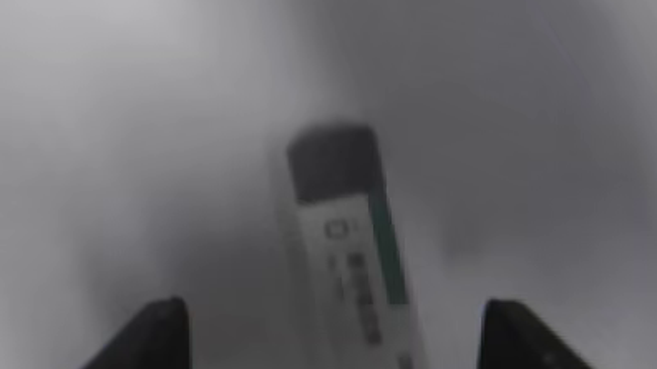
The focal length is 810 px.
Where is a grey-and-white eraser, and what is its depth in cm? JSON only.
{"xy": [372, 353], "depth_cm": 14.4}
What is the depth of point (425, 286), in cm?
15.2
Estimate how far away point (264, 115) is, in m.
0.140
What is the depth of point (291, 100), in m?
0.139
